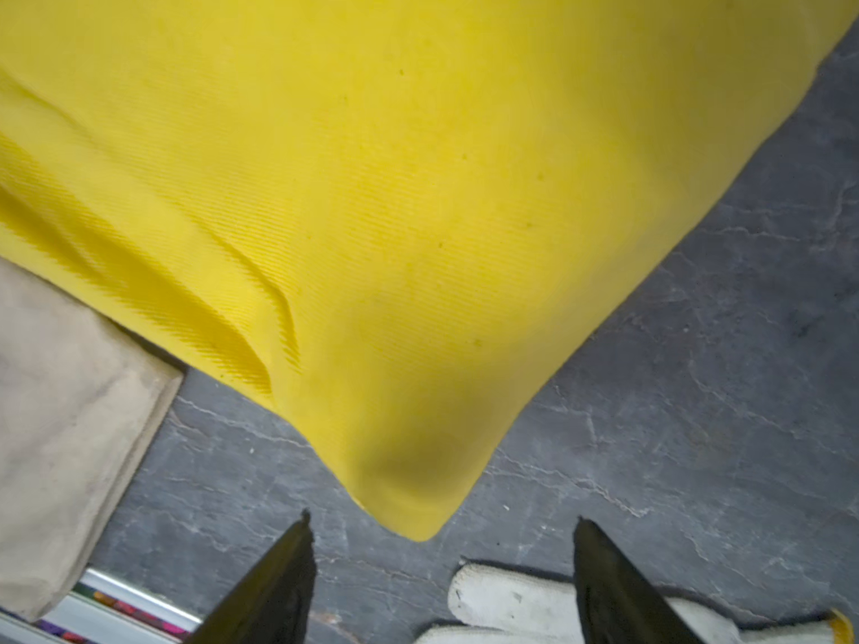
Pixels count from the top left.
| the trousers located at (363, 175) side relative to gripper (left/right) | left |
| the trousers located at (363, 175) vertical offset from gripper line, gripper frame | up: 7.7 centimeters |
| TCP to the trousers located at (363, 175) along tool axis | 4.6 centimeters |
